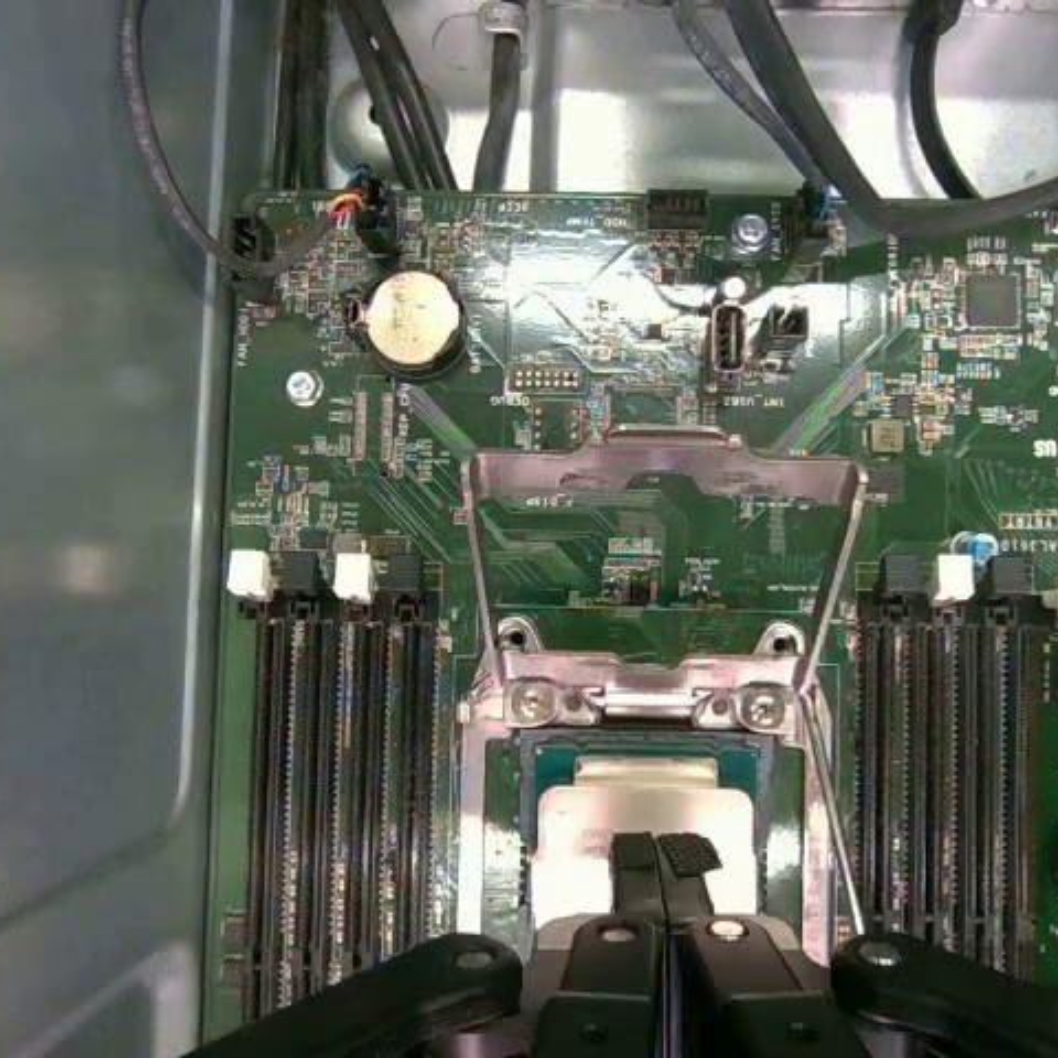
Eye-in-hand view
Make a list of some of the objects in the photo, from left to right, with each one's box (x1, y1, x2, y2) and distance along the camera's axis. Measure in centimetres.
- black cable: [119, 0, 333, 278]; 14.7 cm
- black memory slot: [242, 608, 287, 1021]; 17.9 cm
- black cable: [295, 0, 328, 190]; 20.6 cm
- black memory slot: [302, 604, 339, 992]; 18.0 cm
- black cable: [335, 0, 430, 190]; 19.9 cm
- black memory slot: [344, 617, 388, 972]; 18.0 cm
- cylindrical capacitor: [350, 269, 465, 381]; 18.1 cm
- black cable: [359, 0, 456, 190]; 19.8 cm
- black memory slot: [390, 619, 436, 952]; 18.1 cm
- black cable: [474, 33, 522, 192]; 20.5 cm
- black cable: [672, 0, 829, 190]; 13.5 cm
- black memory slot: [855, 615, 886, 932]; 18.0 cm
- black cable: [904, 0, 979, 198]; 19.1 cm
- cylindrical capacitor: [950, 531, 998, 569]; 17.4 cm

